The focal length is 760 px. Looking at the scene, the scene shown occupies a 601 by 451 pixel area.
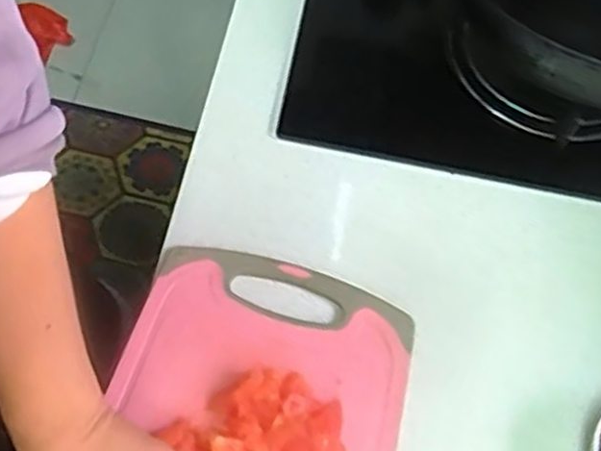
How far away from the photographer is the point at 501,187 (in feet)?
2.17

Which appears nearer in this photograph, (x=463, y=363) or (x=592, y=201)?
(x=463, y=363)

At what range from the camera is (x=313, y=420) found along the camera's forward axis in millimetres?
553

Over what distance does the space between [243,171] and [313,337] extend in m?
0.15

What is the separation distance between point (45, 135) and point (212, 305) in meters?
0.26

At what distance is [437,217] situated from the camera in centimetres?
64.5

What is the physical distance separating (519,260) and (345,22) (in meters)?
1.08

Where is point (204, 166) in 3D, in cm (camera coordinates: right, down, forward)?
(-8.2, -5.0, 64.1)

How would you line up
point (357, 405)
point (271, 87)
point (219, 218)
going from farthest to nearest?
point (271, 87)
point (219, 218)
point (357, 405)

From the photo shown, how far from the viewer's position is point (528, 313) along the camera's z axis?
60.5cm

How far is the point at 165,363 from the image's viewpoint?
56.6cm

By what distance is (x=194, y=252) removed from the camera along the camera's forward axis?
2.004ft

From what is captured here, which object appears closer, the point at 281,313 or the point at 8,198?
the point at 8,198

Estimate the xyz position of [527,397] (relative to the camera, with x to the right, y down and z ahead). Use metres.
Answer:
(0.161, 0.121, 0.579)

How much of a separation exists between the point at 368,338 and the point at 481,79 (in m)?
0.26

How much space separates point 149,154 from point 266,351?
96.2 centimetres

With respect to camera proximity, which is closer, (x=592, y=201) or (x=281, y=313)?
(x=281, y=313)

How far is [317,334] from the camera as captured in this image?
58.8 centimetres

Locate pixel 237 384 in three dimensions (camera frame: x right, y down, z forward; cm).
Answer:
(-4.6, 10.9, 54.9)

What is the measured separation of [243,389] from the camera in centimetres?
54.6

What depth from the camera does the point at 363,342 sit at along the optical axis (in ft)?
1.92

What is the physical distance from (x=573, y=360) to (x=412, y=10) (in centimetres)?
97.1

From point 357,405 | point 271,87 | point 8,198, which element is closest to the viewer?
point 8,198
